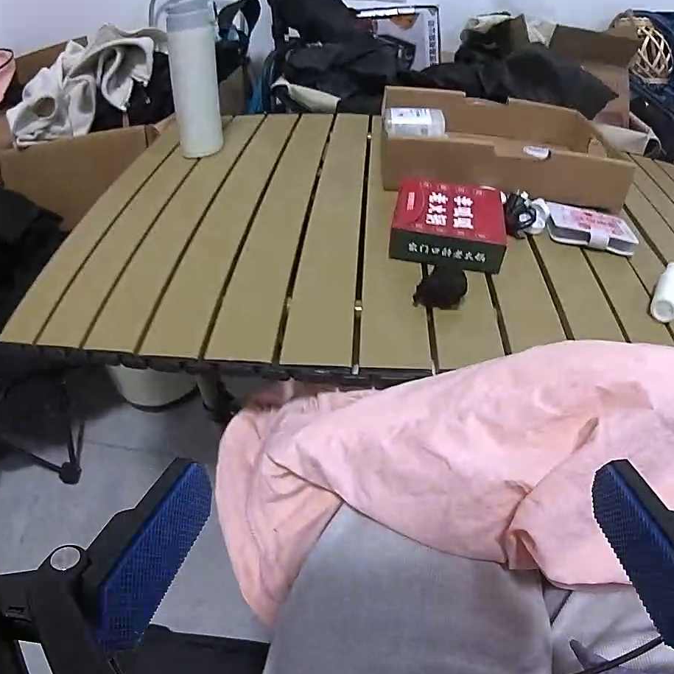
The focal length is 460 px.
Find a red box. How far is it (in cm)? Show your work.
Position in the image: (441, 222)
Endpoints: (393, 215), (506, 233)
Apparent size = sqrt((506 - 393)^2 + (233 - 215)^2) = 114 px
Actual size ≈ 10.4 cm
Depth = focal length * actual size / apparent size = 460 * 10.4 / 114 = 42.0 cm
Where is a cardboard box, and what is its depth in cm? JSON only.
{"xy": [556, 156], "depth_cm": 47.3}
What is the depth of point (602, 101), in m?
0.685
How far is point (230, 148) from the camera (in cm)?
57.4
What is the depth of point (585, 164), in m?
0.479
